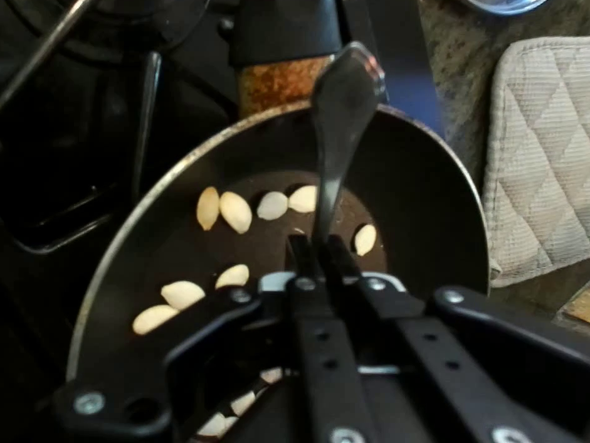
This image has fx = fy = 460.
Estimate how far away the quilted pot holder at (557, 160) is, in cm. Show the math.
Real size ≈ 20.3 cm
Opposite edges: (553, 37), (553, 270)
Apparent size = 270 − 37 = 233 px
Distance from the camera = focal length × real size ÷ apparent size = 460 × 20.3 ÷ 233 = 40.1 cm
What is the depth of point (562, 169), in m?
0.391
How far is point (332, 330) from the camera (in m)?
0.099
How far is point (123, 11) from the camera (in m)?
0.209
